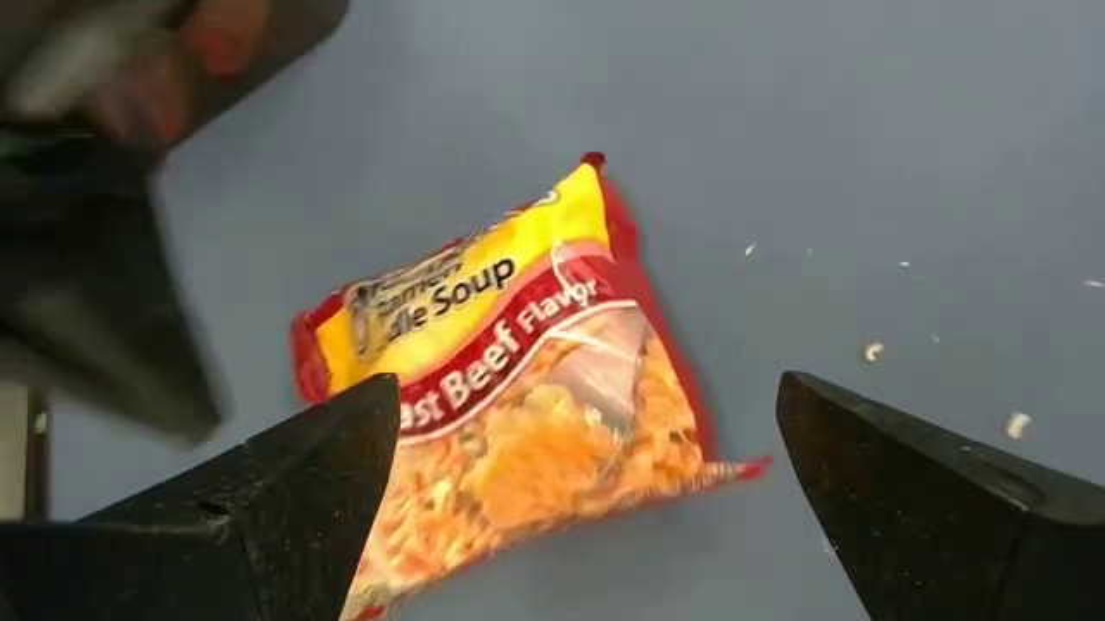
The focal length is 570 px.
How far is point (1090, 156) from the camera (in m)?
0.14
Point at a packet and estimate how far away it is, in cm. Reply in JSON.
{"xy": [517, 406], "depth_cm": 15.4}
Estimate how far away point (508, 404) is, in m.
0.15
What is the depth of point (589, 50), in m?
0.22
